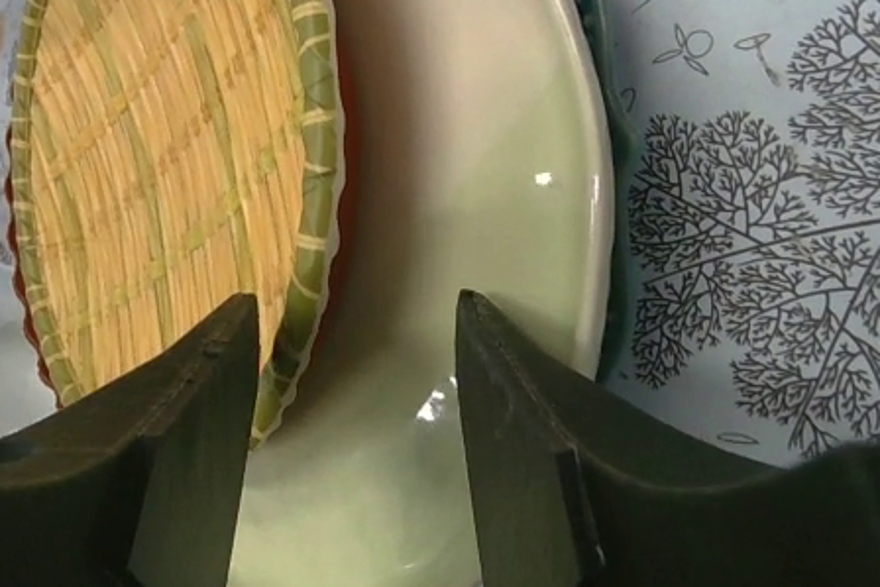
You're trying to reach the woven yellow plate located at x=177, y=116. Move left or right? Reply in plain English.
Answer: Left, judging by the image.
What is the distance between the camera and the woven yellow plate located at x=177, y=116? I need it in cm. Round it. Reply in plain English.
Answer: 21 centimetres.
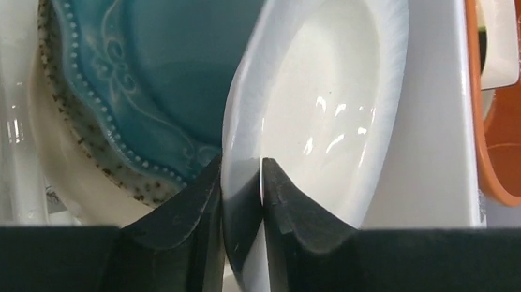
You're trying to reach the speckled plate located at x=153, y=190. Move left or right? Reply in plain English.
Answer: Left, judging by the image.
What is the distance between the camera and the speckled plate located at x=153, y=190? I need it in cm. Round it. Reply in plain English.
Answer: 21 centimetres.
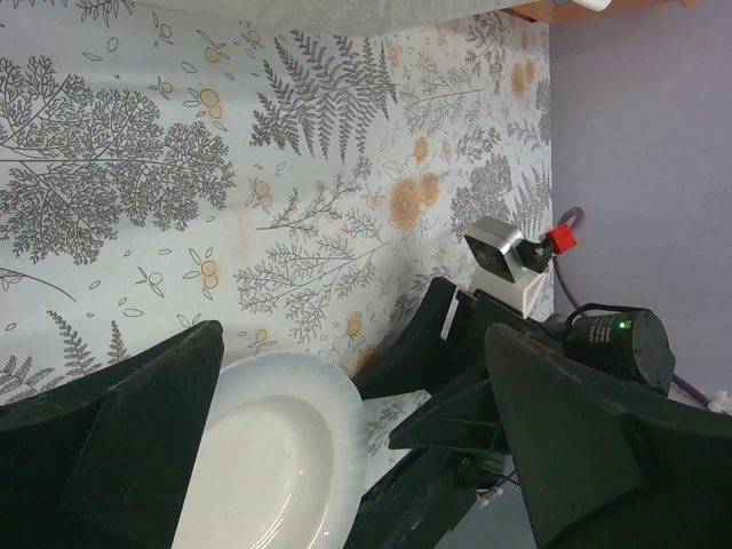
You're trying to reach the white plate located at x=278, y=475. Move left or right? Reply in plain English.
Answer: Left, judging by the image.
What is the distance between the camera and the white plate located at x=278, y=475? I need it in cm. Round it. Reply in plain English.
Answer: 30 centimetres.
